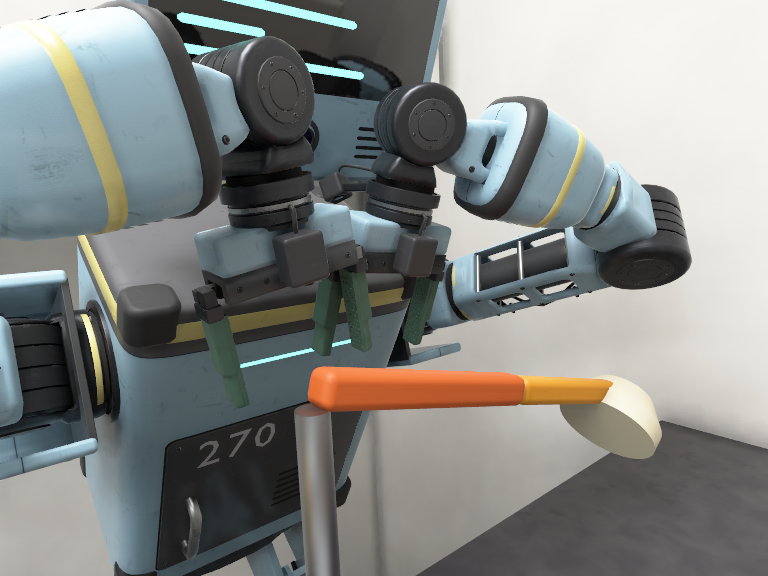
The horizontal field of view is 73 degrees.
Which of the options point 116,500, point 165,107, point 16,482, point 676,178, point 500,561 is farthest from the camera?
point 16,482

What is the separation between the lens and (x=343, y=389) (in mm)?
342

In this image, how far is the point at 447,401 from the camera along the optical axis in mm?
407

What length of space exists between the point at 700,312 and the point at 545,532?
0.443 meters

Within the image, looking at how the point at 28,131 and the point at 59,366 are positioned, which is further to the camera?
the point at 59,366

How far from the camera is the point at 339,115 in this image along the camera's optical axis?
1.692 feet

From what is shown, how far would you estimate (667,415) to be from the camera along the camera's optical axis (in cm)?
85.6

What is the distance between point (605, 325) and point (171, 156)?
0.837 m

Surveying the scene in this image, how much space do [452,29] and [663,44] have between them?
0.459 meters

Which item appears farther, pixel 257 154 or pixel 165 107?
pixel 257 154

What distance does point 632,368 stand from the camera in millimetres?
892

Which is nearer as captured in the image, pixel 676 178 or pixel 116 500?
pixel 116 500

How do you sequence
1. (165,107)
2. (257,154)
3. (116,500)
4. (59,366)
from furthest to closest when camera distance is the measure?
(116,500) > (59,366) > (257,154) > (165,107)

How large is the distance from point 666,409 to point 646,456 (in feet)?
1.039

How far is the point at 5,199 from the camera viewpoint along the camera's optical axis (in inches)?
8.82

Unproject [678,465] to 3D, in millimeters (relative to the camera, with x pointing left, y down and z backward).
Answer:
(-406, 245, -715)

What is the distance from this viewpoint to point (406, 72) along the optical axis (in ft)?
1.776

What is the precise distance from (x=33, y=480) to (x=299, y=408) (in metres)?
0.938

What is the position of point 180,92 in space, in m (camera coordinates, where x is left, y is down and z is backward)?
(0.104, -0.099, -0.264)

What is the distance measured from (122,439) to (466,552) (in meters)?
0.375

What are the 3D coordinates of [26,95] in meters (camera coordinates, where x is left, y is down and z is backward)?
(0.151, -0.081, -0.219)

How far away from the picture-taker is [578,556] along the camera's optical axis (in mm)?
540

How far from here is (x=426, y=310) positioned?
548mm
